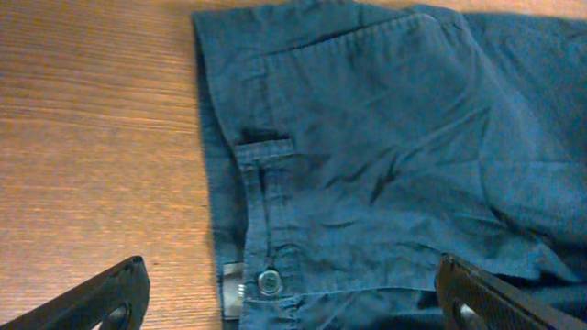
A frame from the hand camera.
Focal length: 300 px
Operator: Which side of the button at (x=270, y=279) is the navy cloth at (x=394, y=118) on in the image, left or right?
Robot: Right.
Operator: If the gripper were moved 2 in forward, would its fingertips stop short of the button?
Robot: Yes.
Operator: Which way in the image, up or down, should the robot move the button to put it at the navy cloth at (x=394, y=118)?
Robot: Up.
